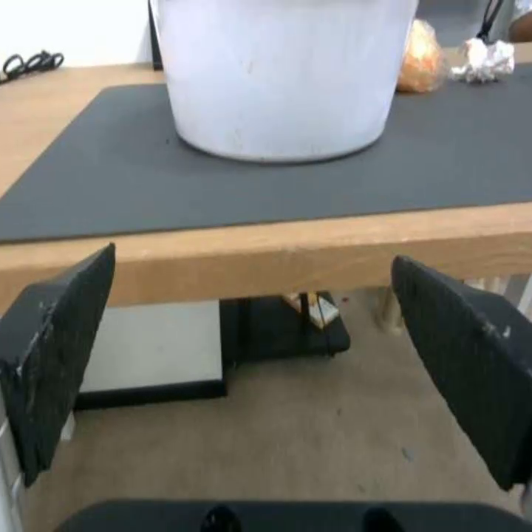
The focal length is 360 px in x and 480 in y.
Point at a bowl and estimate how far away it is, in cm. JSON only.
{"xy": [280, 77], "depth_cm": 23.2}
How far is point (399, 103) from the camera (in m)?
0.380
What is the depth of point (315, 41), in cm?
22.1
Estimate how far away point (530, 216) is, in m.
0.198
